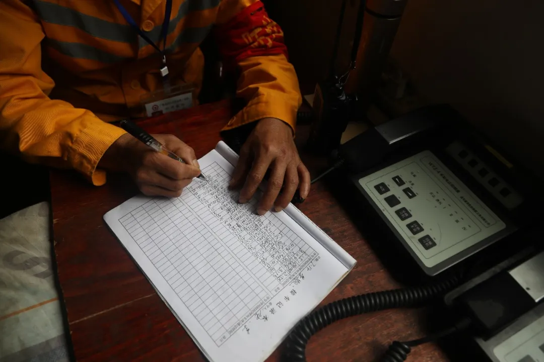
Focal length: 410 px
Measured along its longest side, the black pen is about 12.6cm.
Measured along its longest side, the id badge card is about 8.8cm.
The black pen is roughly 1.0cm across.
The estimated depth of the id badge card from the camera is 68.6cm.
